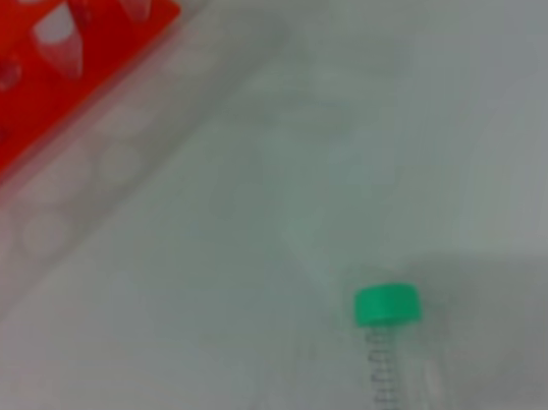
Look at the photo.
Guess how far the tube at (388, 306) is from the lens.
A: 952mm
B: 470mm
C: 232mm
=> C
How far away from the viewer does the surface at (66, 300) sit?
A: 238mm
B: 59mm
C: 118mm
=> A
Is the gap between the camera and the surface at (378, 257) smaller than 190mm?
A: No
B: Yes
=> A
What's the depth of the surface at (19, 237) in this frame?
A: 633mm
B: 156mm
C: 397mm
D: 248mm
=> D
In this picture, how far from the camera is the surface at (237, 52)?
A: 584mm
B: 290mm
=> B
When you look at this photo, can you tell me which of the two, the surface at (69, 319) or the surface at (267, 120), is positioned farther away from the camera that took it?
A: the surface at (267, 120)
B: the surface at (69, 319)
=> A
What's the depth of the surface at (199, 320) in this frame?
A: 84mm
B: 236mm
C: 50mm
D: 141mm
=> B
